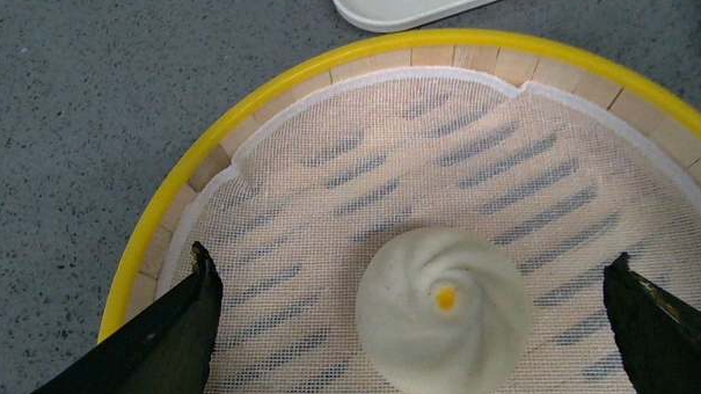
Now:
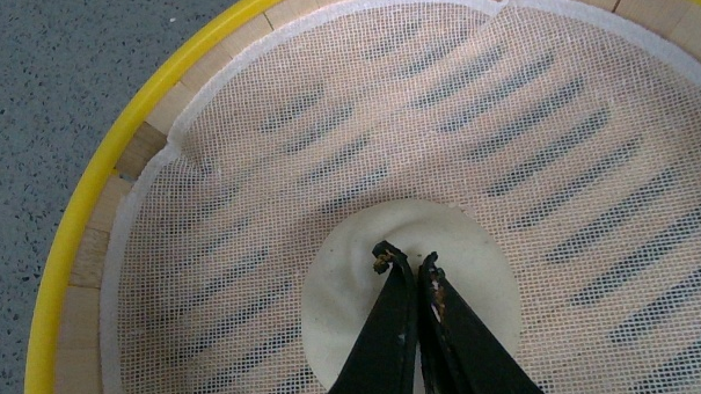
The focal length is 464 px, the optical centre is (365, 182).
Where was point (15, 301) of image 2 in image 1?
[48, 286]
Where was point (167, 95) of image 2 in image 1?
[240, 124]
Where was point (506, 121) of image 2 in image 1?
[514, 184]
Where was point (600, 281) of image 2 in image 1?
[581, 323]
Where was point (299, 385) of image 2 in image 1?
[319, 385]
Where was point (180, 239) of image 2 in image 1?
[226, 247]
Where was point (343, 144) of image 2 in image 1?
[376, 185]
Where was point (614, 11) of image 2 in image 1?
[608, 109]
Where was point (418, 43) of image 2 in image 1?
[447, 110]
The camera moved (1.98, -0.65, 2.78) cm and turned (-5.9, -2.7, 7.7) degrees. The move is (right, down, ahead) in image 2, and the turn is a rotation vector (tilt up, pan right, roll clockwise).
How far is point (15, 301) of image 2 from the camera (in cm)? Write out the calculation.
Same point in image 1: (48, 286)
Lens distortion: small
Without the rotation = (48, 286) rotated by (5.9, 2.7, -7.7) degrees = (98, 272)
Disparity in x = 98 - 15 = 83 px
Pixels from centre = 98 - 365 = -267 px
Depth = (focal length · move right - pixels from centre · move ahead) / disparity = (464 · 1.98 - (-267) · 2.78) / 83 = (918.72 - (-742.26)) / 83 = 1660.98 / 83 = 20.0 cm
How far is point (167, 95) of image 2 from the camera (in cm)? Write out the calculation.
Same point in image 1: (240, 124)
Lens distortion: small
Without the rotation = (240, 124) rotated by (5.9, 2.7, -7.7) degrees = (251, 92)
Disparity in x = 251 - 167 = 84 px
Pixels from centre = 251 - 365 = -114 px
Depth = (focal length · move right - pixels from centre · move ahead) / disparity = (464 · 1.98 - (-114) · 2.78) / 84 = (918.72 - (-316.92)) / 84 = 1235.64 / 84 = 14.7 cm
